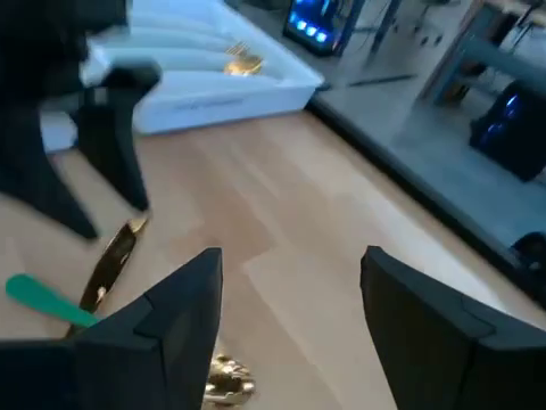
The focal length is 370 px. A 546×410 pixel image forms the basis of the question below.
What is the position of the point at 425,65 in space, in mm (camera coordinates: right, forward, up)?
(1550, 3806, 1419)

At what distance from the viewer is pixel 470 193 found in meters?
2.23

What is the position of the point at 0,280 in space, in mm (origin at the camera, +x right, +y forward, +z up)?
(-185, 242, -51)

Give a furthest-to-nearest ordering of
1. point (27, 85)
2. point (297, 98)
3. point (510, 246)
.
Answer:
point (297, 98), point (510, 246), point (27, 85)

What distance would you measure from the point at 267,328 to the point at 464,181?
7.757 feet

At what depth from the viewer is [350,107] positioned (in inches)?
104.40

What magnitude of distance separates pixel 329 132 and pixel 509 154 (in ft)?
8.43

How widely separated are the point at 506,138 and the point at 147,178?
279.9cm

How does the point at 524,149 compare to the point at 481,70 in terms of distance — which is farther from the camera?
the point at 481,70

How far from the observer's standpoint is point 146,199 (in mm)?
249

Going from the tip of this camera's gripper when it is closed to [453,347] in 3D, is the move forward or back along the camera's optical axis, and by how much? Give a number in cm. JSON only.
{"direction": "back", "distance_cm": 4.5}

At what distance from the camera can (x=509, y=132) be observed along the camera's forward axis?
252.5 centimetres

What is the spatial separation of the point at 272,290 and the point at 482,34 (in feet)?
10.59

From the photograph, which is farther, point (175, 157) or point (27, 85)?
point (175, 157)

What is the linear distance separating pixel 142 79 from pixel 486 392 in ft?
0.87

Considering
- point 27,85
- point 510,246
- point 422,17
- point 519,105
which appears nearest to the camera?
point 27,85

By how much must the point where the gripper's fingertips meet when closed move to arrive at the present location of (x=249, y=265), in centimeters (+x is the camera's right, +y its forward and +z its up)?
(-2.6, 19.9, -3.2)

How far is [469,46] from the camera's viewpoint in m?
2.80

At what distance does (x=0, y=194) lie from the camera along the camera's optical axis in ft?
0.65

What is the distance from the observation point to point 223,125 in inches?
17.61

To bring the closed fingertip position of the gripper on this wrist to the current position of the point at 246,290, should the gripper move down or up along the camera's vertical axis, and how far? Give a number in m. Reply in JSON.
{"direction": "down", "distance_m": 0.049}

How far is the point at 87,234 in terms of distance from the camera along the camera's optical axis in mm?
209

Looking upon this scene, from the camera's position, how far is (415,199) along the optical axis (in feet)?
1.45

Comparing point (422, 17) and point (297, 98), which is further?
point (422, 17)

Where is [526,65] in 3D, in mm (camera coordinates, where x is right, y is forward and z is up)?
(1737, 2593, 959)

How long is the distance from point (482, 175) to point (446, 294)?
269.4 cm

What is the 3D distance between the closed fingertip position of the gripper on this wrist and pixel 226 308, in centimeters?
18.0
